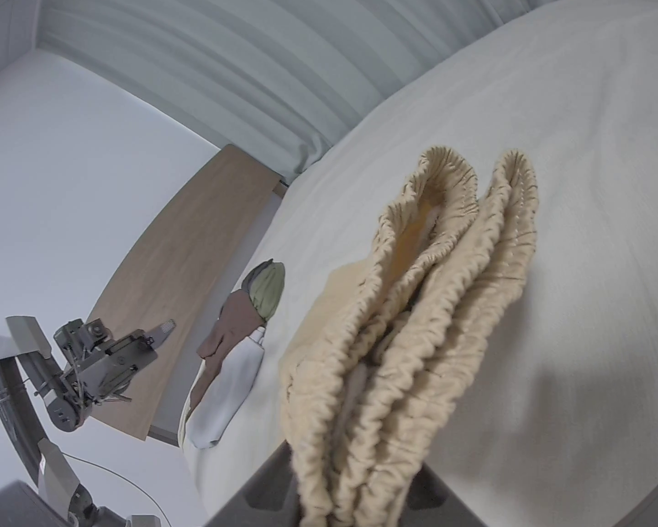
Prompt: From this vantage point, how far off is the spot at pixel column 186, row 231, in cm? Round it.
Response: 102

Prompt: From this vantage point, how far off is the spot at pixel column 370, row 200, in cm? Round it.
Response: 42

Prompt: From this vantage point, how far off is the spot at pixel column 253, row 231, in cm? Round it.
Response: 124

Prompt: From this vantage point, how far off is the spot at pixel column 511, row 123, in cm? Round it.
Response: 23

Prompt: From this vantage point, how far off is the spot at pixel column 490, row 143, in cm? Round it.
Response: 25

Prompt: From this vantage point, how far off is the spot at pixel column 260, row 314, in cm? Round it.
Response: 51

